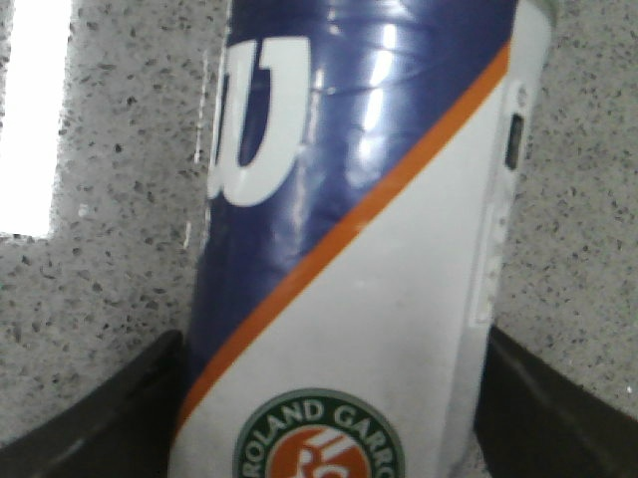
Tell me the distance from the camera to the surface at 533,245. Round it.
about 0.18 m

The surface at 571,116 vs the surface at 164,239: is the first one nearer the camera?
no

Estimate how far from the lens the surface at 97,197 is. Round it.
about 0.13 m

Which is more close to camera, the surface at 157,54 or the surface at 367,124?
the surface at 367,124

